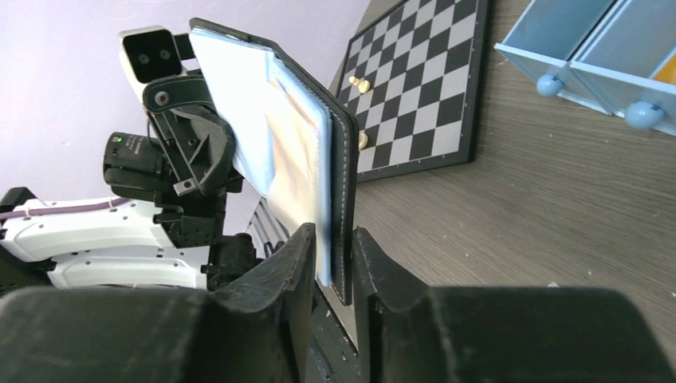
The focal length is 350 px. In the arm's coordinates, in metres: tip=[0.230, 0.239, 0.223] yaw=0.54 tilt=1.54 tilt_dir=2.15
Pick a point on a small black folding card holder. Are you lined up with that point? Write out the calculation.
Small black folding card holder: pixel (165, 96)
Going straight down, the gripper lands at: (561, 318)
Gap right in the picture ≈ -0.081 m
Gap up in the picture ≈ 0.112 m
Picture right, in the arm's axes = (cos(yaw), sin(yaw)) = (cos(0.54), sin(0.54)) = (0.858, 0.514)
Picture up, in the arm's axes = (-sin(yaw), cos(yaw)) = (-0.514, 0.858)
Move = gap right × picture right + gap up × picture up = -0.081 × (0.858, 0.514) + 0.112 × (-0.514, 0.858) = (-0.127, 0.054) m
New position = tip + move = (0.230, 0.239) + (-0.127, 0.054) = (0.103, 0.293) m
Length of the move = √((-0.127)² + 0.054²) = 0.138 m
Lined up (within 0.02 m)? 0.138 ≥ 0.02, so no
